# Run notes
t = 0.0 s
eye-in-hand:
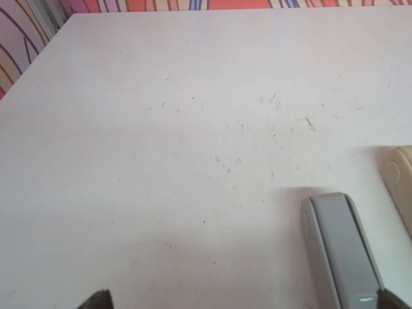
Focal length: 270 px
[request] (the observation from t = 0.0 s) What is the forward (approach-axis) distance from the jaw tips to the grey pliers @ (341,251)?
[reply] 4.4 centimetres
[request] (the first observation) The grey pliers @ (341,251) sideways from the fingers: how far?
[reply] right: 5.4 centimetres
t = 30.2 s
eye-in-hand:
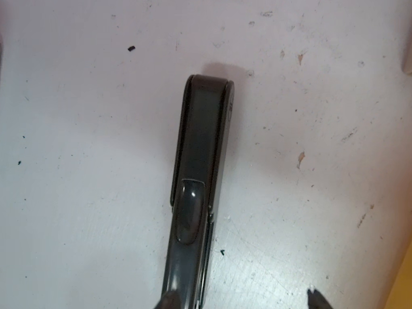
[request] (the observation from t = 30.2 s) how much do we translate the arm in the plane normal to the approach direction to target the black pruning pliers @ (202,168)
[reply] left: 2.1 centimetres and up: 1.2 centimetres
